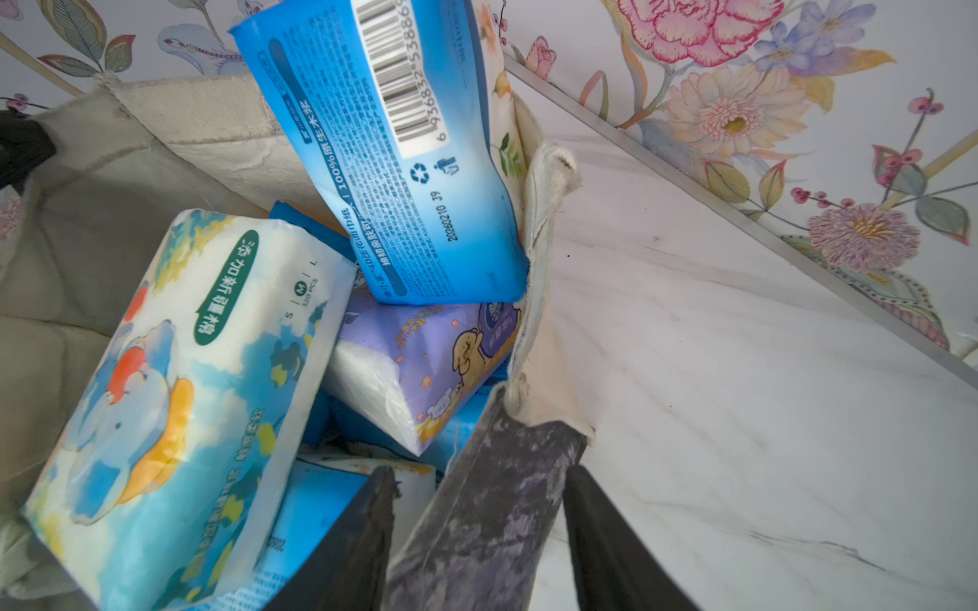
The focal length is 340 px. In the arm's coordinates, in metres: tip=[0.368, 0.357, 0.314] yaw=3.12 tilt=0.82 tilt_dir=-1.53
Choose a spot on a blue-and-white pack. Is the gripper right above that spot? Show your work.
Blue-and-white pack: pixel (382, 79)
Where the gripper would land: (494, 444)
Error right in the picture ~ -0.031 m
Error up in the picture ~ 0.110 m
Picture right, in the arm's axes = (cos(yaw), sin(yaw)) = (cos(3.12), sin(3.12)) = (-1.000, 0.022)
Picture up, in the arm's axes = (-sin(yaw), cos(yaw)) = (-0.022, -1.000)
Move = error right * picture right + error up * picture up = -0.031 * (-1.000, 0.022) + 0.110 * (-0.022, -1.000) = (0.029, -0.111) m
Target = tip + move = (0.368, 0.357) + (0.029, -0.111) = (0.397, 0.246) m
Length of the move = sqrt(0.029**2 + (-0.111)**2) = 0.115 m
Lined up (within 0.02 m)? 0.115 >= 0.02, so no
